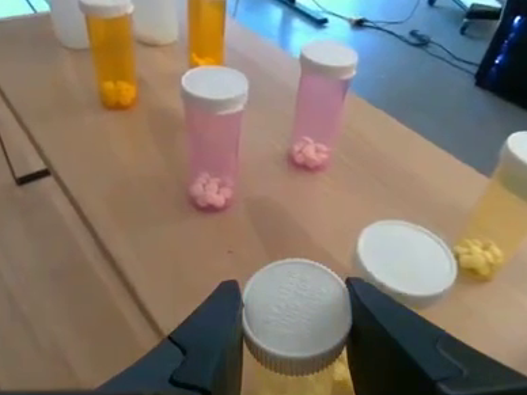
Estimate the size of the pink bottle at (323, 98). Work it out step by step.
Real span ≈ 6.5 cm
Edges: (316, 170), (330, 41)
Apparent span = sqrt((330 - 316)^2 + (170 - 41)^2) = 130 px
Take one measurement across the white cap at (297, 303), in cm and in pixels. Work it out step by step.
Real span ≈ 2.7 cm
Edges: (297, 258), (297, 375)
Apparent span = 375 - 258 = 117 px
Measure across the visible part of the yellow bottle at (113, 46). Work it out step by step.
Real span ≈ 2.2 cm
Edges: (92, 51), (132, 43)
Apparent span = sqrt((132 - 92)^2 + (51 - 43)^2) = 41 px
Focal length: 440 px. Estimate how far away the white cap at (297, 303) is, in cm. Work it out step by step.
Distance from the camera = focal length * real span / apparent span = 440 * 2.7 / 117 = 10.2 cm
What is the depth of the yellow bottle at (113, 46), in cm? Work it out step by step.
Distance from the camera = focal length * real span / apparent span = 440 * 2.2 / 41 = 23.6 cm
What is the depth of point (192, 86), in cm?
16.7
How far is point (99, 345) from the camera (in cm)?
31.3
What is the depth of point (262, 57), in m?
0.324
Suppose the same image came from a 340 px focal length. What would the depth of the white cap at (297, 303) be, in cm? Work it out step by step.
Distance from the camera = focal length * real span / apparent span = 340 * 2.7 / 117 = 7.8 cm
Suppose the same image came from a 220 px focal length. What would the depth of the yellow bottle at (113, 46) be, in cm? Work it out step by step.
Distance from the camera = focal length * real span / apparent span = 220 * 2.2 / 41 = 11.8 cm
